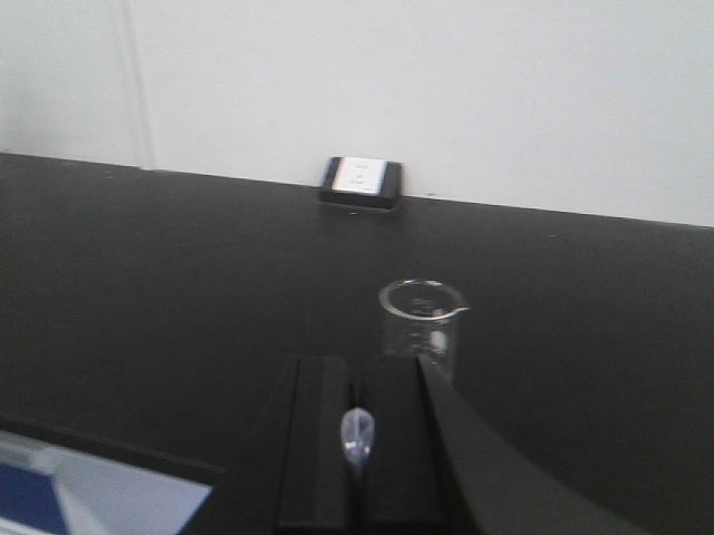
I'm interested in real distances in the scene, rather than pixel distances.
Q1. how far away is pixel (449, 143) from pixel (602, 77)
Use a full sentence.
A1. The actual distance between pixel (602, 77) and pixel (449, 143) is close to 10.6 in.

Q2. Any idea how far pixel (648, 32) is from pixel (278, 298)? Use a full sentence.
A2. The estimated distance from pixel (278, 298) to pixel (648, 32) is 27.6 in.

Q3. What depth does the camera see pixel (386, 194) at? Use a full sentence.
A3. Relative to the camera, pixel (386, 194) sits at a depth of 39.6 in.

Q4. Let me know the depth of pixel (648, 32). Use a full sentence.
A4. Along the camera's viewing axis, pixel (648, 32) is 33.8 in out.

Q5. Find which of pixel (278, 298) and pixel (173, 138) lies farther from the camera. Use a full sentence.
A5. Of pixel (278, 298) and pixel (173, 138), the camera is farther from pixel (173, 138).

